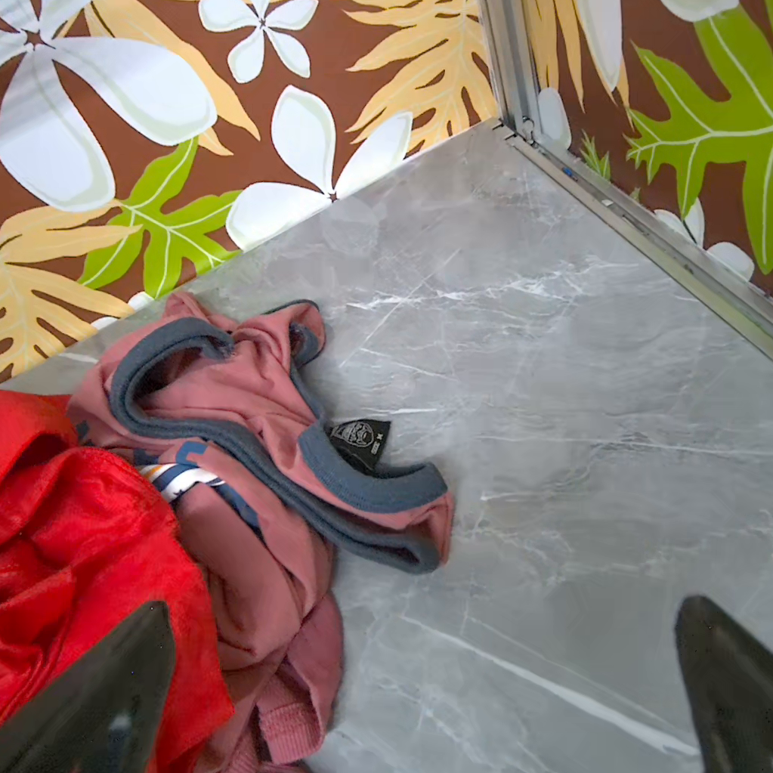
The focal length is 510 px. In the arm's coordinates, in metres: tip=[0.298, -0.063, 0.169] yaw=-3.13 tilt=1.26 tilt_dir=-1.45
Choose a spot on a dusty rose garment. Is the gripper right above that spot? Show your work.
Dusty rose garment: pixel (245, 450)
Where the gripper would land: (549, 756)
Error right in the image ≈ -0.134 m
Error up in the image ≈ 0.125 m
Image right, in the arm's axes = (cos(yaw), sin(yaw)) = (cos(-3.13), sin(-3.13)) = (-1.000, -0.012)
Image up, in the arm's axes = (-sin(yaw), cos(yaw)) = (0.012, -1.000)
Move = error right × image right + error up × image up = -0.134 × (-1.000, -0.012) + 0.125 × (0.012, -1.000) = (0.136, -0.123) m
New position = tip + move = (0.298, -0.063) + (0.136, -0.123) = (0.434, -0.186) m
Length of the move = √(0.136² + (-0.123)²) = 0.183 m
Lined up (within 0.02 m)? 0.183 ≥ 0.02, so no
